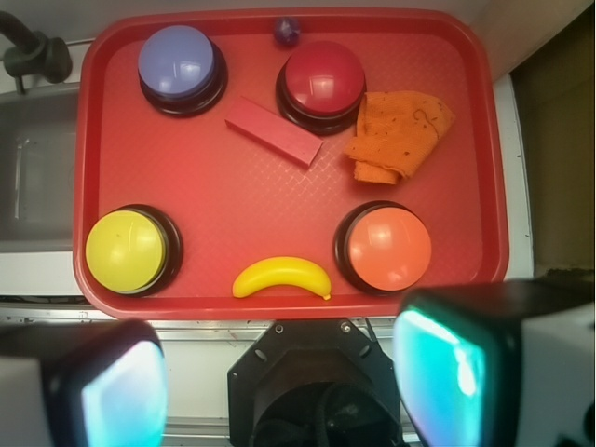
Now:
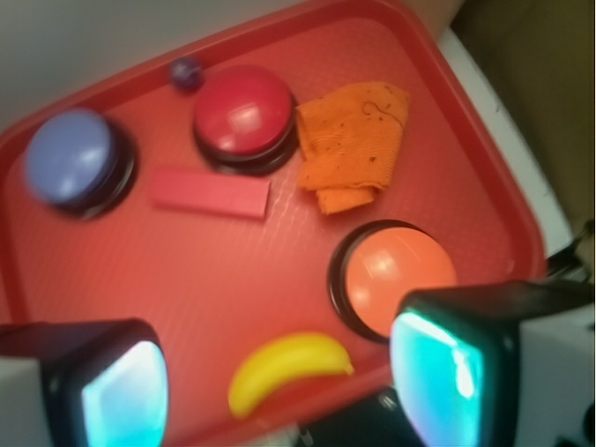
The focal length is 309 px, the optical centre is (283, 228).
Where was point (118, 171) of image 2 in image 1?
[209, 89]
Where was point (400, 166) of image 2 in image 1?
[425, 168]
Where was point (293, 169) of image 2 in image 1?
[344, 139]
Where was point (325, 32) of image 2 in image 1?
[410, 40]
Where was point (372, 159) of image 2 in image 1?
[406, 153]
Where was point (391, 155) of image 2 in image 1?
[421, 155]
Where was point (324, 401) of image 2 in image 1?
[301, 313]
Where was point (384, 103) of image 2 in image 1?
[432, 115]
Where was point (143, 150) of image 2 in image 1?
[233, 79]
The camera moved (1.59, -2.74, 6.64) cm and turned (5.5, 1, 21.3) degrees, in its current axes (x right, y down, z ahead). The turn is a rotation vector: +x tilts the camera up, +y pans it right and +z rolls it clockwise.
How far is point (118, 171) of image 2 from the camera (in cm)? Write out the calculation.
Match in image 1: (209, 89)
Lens distortion: small
Corrected for the turn = (209, 89) rotated by (-5.5, -1, -21.3) degrees = (167, 158)
Parallax in x = 167 - 118 = 49 px
Pixels from centre = 167 - 283 = -116 px
Depth = (focal length * move right - pixels from centre * move ahead) / parallax = (309 * 1.59 - (-116) * 6.64) / 49 = (491.31 - (-770.24)) / 49 = 1261.55 / 49 = 25.7 cm
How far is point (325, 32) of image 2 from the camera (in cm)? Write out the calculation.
Match in image 1: (410, 40)
Lens distortion: too large to triangulate
Depth ≈ 26.9 cm
